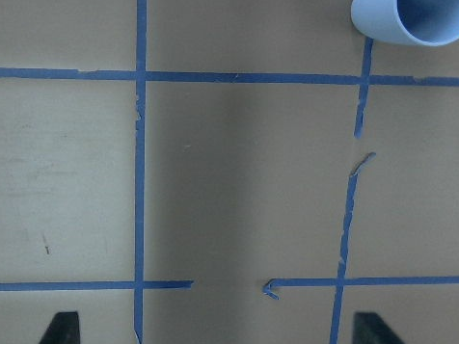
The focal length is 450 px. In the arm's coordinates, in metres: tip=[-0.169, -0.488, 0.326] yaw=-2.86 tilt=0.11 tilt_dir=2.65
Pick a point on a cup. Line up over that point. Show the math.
Cup: pixel (422, 1)
Going straight down, the gripper lands at: (168, 159)
Offset right in the image ≈ 0.251 m
Offset up in the image ≈ 0.154 m
Image right, in the arm's axes = (cos(yaw), sin(yaw)) = (cos(-2.86), sin(-2.86)) = (-0.961, -0.278)
Image up, in the arm's axes = (-sin(yaw), cos(yaw)) = (0.278, -0.961)
Move = offset right × image right + offset up × image up = 0.251 × (-0.961, -0.278) + 0.154 × (0.278, -0.961) = (-0.198, -0.218) m
Goal = tip + move = (-0.169, -0.488) + (-0.198, -0.218) = (-0.367, -0.706) m
Distance to move = √((-0.198)² + (-0.218)²) = 0.294 m
Lined up already (within 0.02 m)? 0.294 ≥ 0.02, so no
